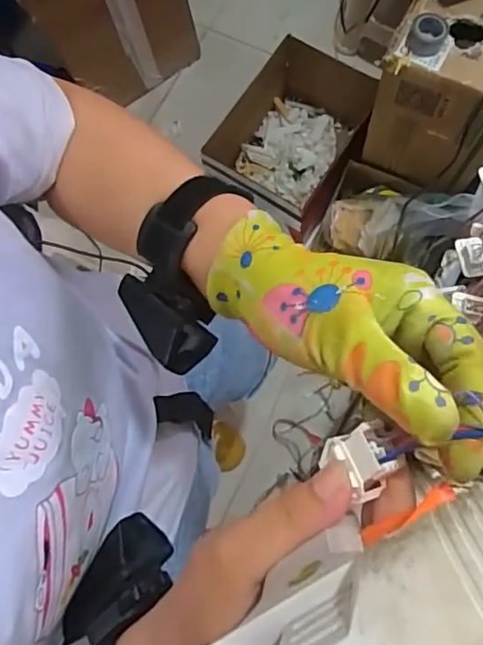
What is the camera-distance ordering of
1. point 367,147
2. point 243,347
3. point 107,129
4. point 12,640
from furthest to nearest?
1. point 367,147
2. point 243,347
3. point 107,129
4. point 12,640

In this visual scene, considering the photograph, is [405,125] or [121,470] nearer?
[121,470]

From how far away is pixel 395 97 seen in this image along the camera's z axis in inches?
31.87

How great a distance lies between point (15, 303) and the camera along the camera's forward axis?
27.9cm

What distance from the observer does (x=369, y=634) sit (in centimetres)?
13.4

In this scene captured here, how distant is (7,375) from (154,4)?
3.992ft

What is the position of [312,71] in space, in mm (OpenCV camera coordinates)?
(163, -582, 1152)

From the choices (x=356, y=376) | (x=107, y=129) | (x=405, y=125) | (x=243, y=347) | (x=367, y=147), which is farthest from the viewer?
(x=367, y=147)

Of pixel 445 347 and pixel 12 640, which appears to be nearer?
pixel 445 347

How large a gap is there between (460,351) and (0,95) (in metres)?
0.255

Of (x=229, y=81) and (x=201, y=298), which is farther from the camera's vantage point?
(x=229, y=81)

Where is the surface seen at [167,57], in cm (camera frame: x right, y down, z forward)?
(-20.6, -73.0, 138.2)

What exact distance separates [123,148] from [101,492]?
20.3 cm

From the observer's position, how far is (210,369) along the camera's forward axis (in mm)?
637

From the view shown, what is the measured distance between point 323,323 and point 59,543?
17.5 centimetres

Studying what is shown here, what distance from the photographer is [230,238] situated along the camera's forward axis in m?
0.263

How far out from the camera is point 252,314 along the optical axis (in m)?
0.255

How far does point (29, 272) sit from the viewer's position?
11.24 inches

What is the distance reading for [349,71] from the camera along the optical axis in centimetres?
110.2

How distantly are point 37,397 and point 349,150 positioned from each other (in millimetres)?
890

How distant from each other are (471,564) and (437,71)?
0.774 meters

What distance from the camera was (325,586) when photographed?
0.527 ft

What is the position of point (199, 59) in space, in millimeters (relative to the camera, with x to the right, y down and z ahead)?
(-118, -727, 1384)
